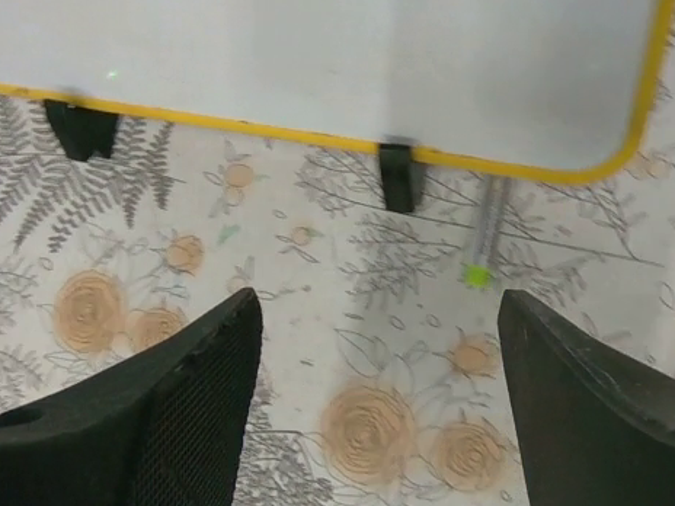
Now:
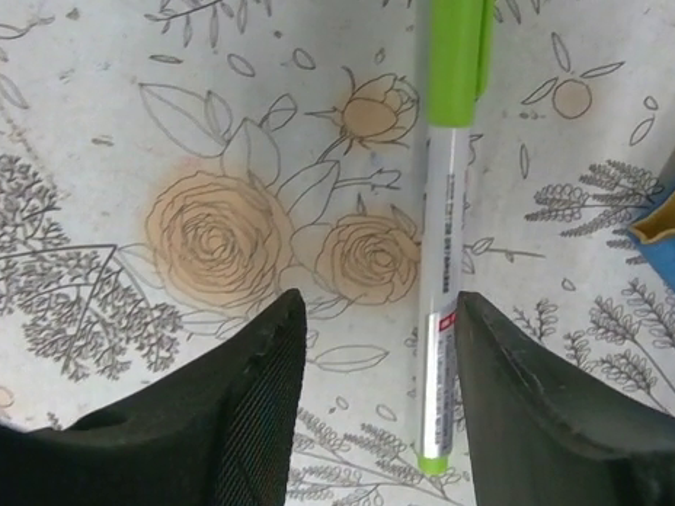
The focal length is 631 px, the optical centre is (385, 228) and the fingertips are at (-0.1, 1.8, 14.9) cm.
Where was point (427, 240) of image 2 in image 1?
[506, 445]
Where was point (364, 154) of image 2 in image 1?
[467, 381]
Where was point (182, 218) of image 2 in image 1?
[346, 416]
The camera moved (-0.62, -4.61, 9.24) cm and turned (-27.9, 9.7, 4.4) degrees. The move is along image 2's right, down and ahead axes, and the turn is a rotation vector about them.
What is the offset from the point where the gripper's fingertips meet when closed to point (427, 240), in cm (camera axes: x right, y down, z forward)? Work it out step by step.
Match in image 1: (506, 445)
Lens distortion: small
With the camera's turn undone = (506, 445) rotated by (27.9, -9.7, -4.4) degrees = (397, 122)
Disparity in y = 122 - 240 = -118 px
Pixels from centre = 122 - 228 = -106 px
Depth = (focal length × move down - pixels from centre × move ahead) / disparity = (631 × (-4.61) - (-106) × 9.24) / (-118) = (-2908.91 - (-979.44)) / (-118) = -1929.47 / (-118) = 16.4 cm
Right of the camera = (x - centre x) × depth / focal length = (427 - 385) × 16.4 / 631 = 1.1 cm
Down from the camera = (y - centre y) × depth / focal length = (240 - 228) × 16.4 / 631 = 0.3 cm
From the fingertips = (right, down, depth) - fingertips = (1.1, 0.3, 16.4) - (-0.1, 1.8, 14.9) = (1.2, -1.5, 1.5) cm
Would the fingertips close on that exact spot? no
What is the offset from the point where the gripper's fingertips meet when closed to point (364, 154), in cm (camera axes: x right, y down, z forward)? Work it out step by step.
Match in image 1: (467, 381)
Lens distortion: small
With the camera's turn undone = (467, 381) rotated by (27.9, -9.7, -4.4) degrees = (357, 64)
Disparity in y = 64 - 154 = -90 px
Pixels from centre = 64 - 228 = -164 px
Depth = (focal length × move down - pixels from centre × move ahead) / disparity = (631 × (-4.61) - (-164) × 9.24) / (-90) = (-2908.91 - (-1515.36)) / (-90) = -1393.55 / (-90) = 15.5 cm
Right of the camera = (x - centre x) × depth / focal length = (364 - 385) × 15.5 / 631 = -0.5 cm
Down from the camera = (y - centre y) × depth / focal length = (154 - 228) × 15.5 / 631 = -1.8 cm
From the fingertips = (right, down, depth) - fingertips = (-0.5, -1.8, 15.5) - (-0.1, 1.8, 14.9) = (-0.4, -3.6, 0.6) cm
Would the fingertips close on that exact spot? no
